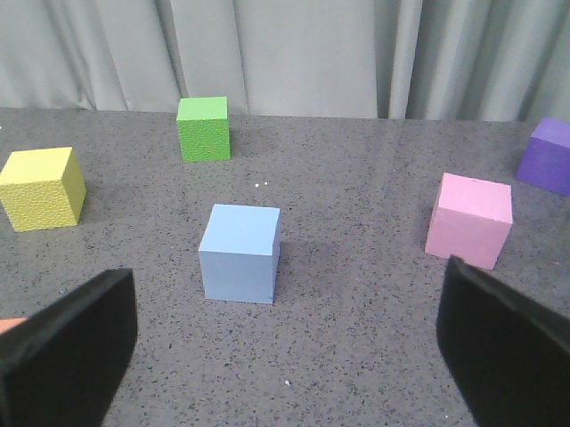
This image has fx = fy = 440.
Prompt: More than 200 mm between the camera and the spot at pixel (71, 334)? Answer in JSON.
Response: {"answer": false}

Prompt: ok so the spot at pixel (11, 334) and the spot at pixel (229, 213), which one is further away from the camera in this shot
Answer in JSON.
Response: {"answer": "spot at pixel (229, 213)"}

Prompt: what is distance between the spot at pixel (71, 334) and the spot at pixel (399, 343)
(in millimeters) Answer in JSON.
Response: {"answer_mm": 320}

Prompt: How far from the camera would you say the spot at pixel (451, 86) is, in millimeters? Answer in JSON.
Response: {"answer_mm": 649}

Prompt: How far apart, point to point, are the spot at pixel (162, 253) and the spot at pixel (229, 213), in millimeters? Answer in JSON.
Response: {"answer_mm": 96}

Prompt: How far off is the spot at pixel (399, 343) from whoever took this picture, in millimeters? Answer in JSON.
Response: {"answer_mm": 353}

